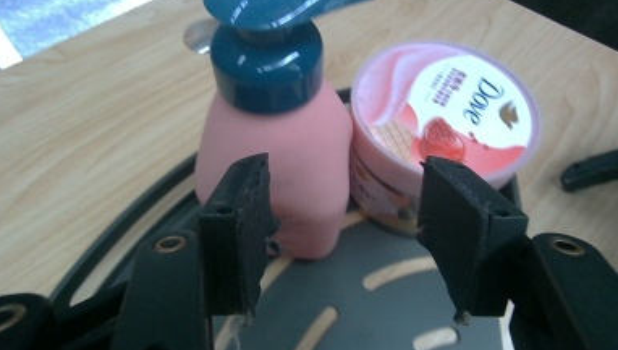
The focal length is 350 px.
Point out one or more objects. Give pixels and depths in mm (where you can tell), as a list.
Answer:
- pink pump bottle (274,164)
- Dove tub (444,114): 174 mm

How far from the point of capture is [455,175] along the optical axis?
0.292 ft

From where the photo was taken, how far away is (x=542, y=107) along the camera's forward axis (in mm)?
273

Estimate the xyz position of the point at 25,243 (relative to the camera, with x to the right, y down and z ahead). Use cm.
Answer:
(-17.2, 4.2, 21.4)

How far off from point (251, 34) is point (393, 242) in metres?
0.153

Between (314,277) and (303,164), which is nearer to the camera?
(303,164)

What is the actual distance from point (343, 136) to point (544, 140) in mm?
192

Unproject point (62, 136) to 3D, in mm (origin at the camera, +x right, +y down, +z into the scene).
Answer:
(-179, -28, 255)

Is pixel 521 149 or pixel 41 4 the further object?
pixel 41 4

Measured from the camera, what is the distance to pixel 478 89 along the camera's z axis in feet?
0.600

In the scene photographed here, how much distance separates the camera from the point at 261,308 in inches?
7.62

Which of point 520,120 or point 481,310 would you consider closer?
point 481,310

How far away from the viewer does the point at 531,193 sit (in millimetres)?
233

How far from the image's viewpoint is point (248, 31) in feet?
0.341

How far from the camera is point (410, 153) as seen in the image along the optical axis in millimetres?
162

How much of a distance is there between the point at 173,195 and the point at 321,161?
0.395 ft

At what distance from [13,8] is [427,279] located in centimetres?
173.9

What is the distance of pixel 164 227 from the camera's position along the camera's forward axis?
0.695ft
